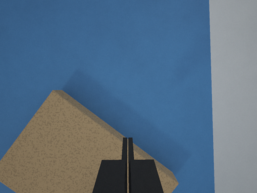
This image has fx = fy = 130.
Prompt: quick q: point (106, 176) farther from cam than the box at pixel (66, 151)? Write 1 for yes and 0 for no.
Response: 0

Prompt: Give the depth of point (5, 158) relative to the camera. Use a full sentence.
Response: Looking through the camera, point (5, 158) is about 0.137 m away.

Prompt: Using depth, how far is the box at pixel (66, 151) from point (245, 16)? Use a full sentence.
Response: The direct distance between the box at pixel (66, 151) and point (245, 16) works out to 1.369 m.

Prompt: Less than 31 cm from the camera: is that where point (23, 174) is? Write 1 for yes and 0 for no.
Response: 1

